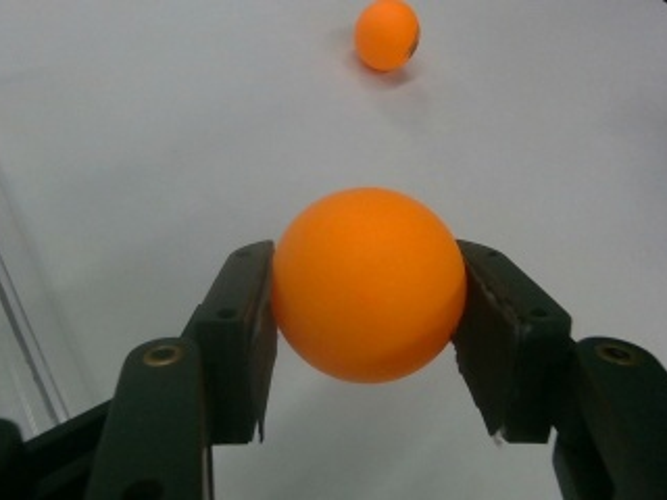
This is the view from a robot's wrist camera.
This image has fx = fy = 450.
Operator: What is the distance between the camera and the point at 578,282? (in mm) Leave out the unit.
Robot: 243
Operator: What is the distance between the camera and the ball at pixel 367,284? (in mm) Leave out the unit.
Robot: 69
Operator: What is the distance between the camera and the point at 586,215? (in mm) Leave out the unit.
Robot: 270
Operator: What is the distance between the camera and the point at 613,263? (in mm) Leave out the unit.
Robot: 256
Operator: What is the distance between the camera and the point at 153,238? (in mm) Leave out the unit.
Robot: 197
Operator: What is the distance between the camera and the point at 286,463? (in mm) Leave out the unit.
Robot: 166
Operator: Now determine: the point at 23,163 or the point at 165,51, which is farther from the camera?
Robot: point at 165,51
